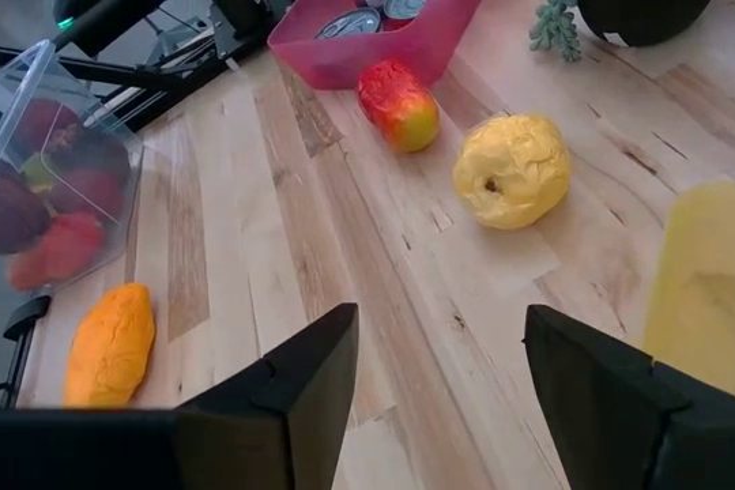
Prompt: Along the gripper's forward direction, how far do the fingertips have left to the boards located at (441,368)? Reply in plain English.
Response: 5.2 inches in the pointing direction.

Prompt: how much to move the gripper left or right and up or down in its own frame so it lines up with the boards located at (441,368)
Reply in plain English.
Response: Shift 0.6 inches right and 4.3 inches down.

